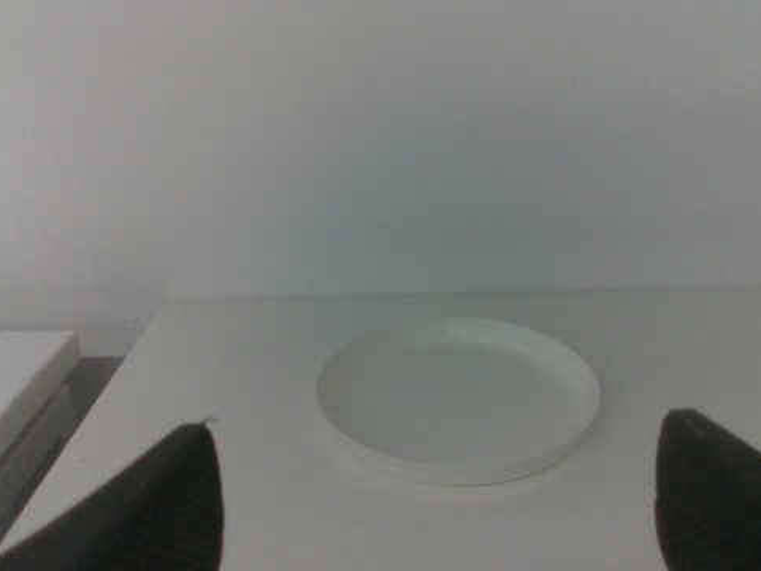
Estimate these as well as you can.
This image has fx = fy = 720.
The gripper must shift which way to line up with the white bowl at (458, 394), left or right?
Pretty sure it's right.
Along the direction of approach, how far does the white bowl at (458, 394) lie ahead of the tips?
12.7 inches forward.
